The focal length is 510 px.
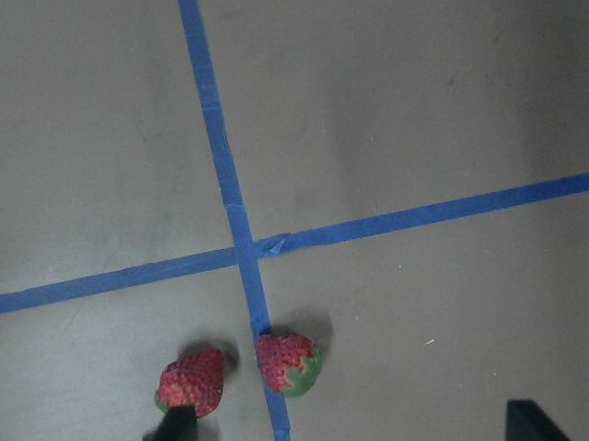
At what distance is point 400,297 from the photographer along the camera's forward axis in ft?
0.90

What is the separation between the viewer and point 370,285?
0.27 m

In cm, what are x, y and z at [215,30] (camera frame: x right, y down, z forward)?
(-3.9, -9.6, 25.8)

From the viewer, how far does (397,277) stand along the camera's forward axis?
0.892ft

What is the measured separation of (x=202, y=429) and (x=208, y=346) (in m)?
0.05

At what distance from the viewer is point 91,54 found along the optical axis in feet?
0.84

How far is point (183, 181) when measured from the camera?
0.26 m

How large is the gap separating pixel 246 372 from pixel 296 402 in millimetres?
32

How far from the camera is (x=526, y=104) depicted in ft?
0.87

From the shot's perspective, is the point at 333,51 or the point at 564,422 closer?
the point at 333,51

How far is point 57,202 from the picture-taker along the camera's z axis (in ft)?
0.86

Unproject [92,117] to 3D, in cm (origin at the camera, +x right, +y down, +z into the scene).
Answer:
(-10.2, -5.2, 26.0)

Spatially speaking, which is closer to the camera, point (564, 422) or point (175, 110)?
point (175, 110)

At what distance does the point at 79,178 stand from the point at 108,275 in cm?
5.2

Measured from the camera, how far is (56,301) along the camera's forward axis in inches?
10.55

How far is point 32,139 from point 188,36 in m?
0.09

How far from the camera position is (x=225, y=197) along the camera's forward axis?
26.5 cm

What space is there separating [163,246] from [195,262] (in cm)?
1.8

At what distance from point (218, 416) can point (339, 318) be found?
0.09m

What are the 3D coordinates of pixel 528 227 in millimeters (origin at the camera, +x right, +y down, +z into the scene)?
(127, 4, 271)
